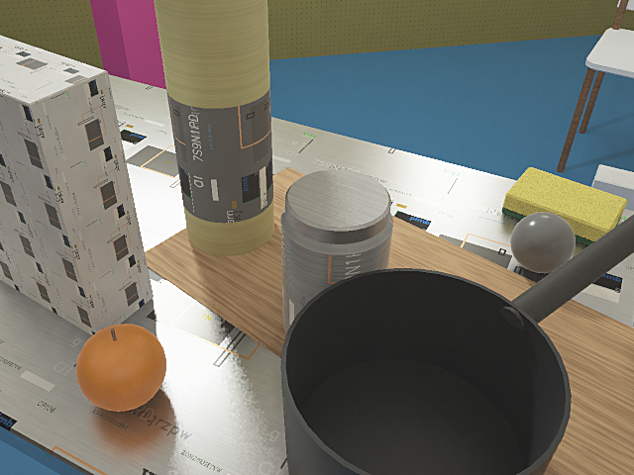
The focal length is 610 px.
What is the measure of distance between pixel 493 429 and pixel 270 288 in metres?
0.223

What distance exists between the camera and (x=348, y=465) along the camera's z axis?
31.1 centimetres

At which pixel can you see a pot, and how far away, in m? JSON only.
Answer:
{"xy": [439, 367], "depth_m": 0.478}

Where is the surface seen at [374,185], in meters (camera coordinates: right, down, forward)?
(0.042, -0.038, 0.446)

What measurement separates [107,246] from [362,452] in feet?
0.798

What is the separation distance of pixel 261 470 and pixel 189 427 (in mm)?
63

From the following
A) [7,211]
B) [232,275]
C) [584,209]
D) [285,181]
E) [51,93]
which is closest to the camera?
[51,93]

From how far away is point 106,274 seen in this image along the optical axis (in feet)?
1.568

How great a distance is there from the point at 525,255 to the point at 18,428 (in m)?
0.434

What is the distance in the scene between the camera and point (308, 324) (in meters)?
0.408

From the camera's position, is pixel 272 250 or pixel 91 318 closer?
pixel 91 318

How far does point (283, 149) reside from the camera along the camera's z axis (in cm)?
74.6

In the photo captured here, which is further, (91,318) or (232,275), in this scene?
(232,275)

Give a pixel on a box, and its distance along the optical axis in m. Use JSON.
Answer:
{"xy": [37, 171], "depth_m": 0.407}

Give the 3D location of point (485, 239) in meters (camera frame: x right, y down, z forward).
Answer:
(0.170, 0.002, 0.614)

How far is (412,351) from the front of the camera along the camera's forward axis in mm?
477

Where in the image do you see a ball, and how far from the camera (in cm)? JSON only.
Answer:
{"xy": [542, 241], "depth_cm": 53.8}

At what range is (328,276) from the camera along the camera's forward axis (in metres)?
0.427

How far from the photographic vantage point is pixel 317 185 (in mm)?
445

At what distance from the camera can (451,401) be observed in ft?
1.486

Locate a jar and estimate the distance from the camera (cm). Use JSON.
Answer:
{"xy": [331, 234], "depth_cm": 40.8}
